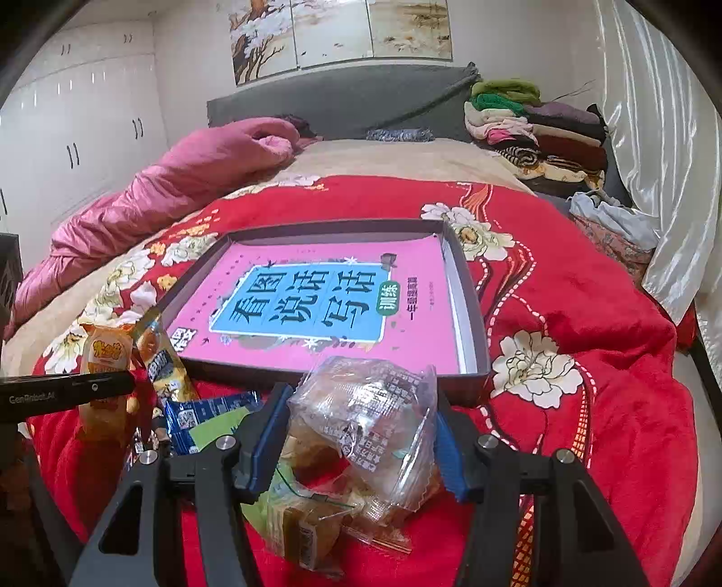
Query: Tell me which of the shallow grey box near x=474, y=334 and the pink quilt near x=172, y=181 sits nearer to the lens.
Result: The shallow grey box, by the look of it.
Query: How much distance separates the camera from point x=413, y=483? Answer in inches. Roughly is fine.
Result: The depth is 3 inches.
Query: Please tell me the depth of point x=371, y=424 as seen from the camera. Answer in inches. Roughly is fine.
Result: About 4 inches from the camera.
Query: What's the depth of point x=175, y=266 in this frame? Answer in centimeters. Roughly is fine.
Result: I'd estimate 32 centimeters.
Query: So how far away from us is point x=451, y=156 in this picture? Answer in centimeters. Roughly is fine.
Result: Point x=451, y=156 sits about 89 centimeters away.
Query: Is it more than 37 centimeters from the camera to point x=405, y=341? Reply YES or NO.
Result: NO
